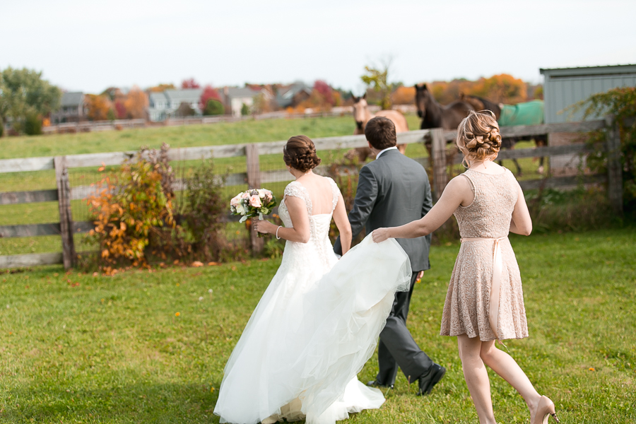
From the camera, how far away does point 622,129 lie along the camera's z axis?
29.3 feet

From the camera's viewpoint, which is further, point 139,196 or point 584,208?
point 584,208

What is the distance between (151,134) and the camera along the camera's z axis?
115 ft

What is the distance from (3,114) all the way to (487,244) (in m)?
68.6

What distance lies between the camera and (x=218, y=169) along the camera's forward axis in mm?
8828

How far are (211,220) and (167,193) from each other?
763 mm

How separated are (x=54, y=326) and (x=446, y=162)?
6326 millimetres

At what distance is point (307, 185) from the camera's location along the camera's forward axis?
12.2 ft

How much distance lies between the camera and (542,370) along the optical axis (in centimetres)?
414

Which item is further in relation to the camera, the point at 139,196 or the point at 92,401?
the point at 139,196

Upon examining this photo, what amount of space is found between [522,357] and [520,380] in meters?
1.63

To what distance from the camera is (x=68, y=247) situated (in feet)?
25.7

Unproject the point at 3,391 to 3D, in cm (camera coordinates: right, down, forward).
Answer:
(-245, 140, 407)

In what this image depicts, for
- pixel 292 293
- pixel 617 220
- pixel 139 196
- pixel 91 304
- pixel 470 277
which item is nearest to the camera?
pixel 470 277

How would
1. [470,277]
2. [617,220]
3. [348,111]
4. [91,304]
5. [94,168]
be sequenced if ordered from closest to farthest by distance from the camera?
[470,277]
[91,304]
[617,220]
[94,168]
[348,111]

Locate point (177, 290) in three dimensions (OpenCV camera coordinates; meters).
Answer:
(-1.81, 1.01, 6.74)

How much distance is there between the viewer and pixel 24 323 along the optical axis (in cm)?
564

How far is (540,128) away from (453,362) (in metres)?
6.18

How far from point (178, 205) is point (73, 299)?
214cm

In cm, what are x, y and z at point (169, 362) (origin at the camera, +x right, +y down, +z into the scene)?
(-131, 133, 462)

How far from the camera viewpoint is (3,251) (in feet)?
30.4

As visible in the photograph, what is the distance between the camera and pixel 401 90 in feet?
201

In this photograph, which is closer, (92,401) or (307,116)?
(92,401)
